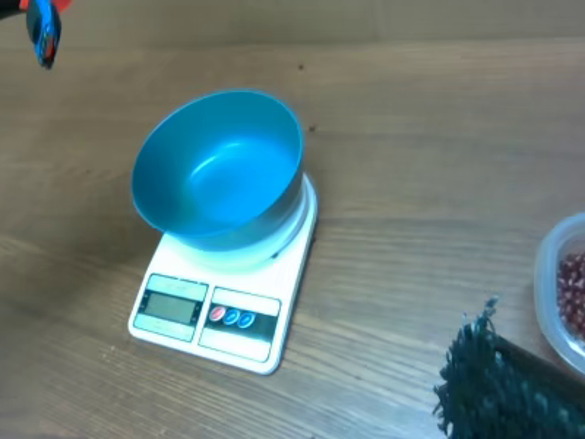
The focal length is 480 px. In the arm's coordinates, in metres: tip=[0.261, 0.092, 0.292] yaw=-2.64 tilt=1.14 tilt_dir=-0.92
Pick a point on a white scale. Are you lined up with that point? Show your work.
White scale: pixel (215, 300)
Spot straight below the gripper: below the picture
Gap right in the picture ~ -0.098 m
Gap up in the picture ~ 0.150 m
Picture right, in the arm's axes = (cos(yaw), sin(yaw)) = (cos(-2.64), sin(-2.64)) = (-0.877, -0.481)
Picture up, in the arm's axes = (-sin(yaw), cos(yaw)) = (0.481, -0.877)
Move = gap right * picture right + gap up * picture up = -0.098 * (-0.877, -0.481) + 0.150 * (0.481, -0.877) = (0.158, -0.084) m
Target = tip + move = (0.261, 0.092) + (0.158, -0.084) = (0.419, 0.008) m
Length of the move = sqrt(0.158**2 + (-0.084)**2) = 0.179 m
Lined up (within 0.02 m)? 0.179 >= 0.02, so no
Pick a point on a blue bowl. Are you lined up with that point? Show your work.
Blue bowl: pixel (218, 161)
Spot straight below the gripper: below the picture
Gap right in the picture ~ -0.092 m
Gap up in the picture ~ 0.299 m
Picture right, in the arm's axes = (cos(yaw), sin(yaw)) = (cos(-2.64), sin(-2.64)) = (-0.877, -0.481)
Picture up, in the arm's axes = (-sin(yaw), cos(yaw)) = (0.481, -0.877)
Move = gap right * picture right + gap up * picture up = -0.092 * (-0.877, -0.481) + 0.299 * (0.481, -0.877) = (0.225, -0.218) m
Target = tip + move = (0.261, 0.092) + (0.225, -0.218) = (0.486, -0.126) m
Length of the move = sqrt(0.225**2 + (-0.218)**2) = 0.313 m
Lined up (within 0.02 m)? 0.313 >= 0.02, so no
